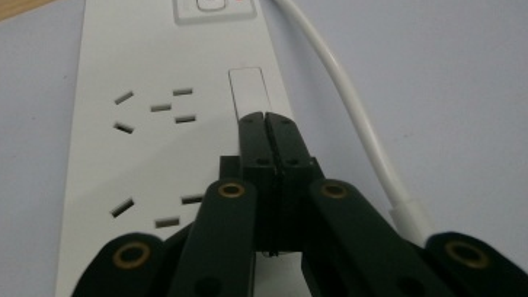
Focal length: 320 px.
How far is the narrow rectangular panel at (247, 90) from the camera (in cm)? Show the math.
Actual size ≈ 1.3 cm
Opposite edges: (233, 94), (264, 87)
Apparent size = √((264 - 233)² + (94 - 87)²) = 32 px
Distance from the camera = focal length × actual size / apparent size = 320 × 1.3 / 32 = 13.0 cm
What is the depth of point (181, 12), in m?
0.15
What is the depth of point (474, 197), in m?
0.13
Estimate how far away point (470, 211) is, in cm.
13.1
